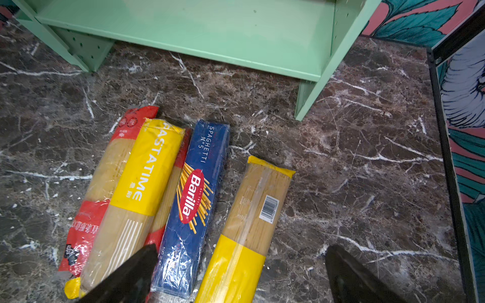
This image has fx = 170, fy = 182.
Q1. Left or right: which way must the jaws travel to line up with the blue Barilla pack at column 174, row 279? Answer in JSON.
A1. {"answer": "left"}

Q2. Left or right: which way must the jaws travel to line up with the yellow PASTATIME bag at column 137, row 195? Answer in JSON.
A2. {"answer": "left"}

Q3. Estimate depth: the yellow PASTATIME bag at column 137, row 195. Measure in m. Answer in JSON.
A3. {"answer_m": 0.253}

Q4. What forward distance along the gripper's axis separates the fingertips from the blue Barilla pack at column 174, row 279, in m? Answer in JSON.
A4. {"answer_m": 0.082}

